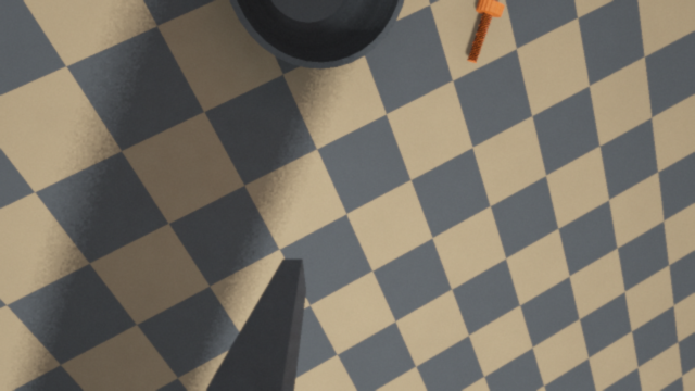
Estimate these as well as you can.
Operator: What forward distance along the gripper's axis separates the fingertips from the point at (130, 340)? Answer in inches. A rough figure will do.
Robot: 3 inches
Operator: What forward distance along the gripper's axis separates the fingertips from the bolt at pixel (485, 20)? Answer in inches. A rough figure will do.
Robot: 7 inches
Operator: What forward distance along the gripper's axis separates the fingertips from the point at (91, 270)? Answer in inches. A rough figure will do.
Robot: 4 inches
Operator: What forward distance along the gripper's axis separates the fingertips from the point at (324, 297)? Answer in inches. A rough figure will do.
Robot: 5 inches
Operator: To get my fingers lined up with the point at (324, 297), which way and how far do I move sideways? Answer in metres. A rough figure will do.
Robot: left: 0.06 metres
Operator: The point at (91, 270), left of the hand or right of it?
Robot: left
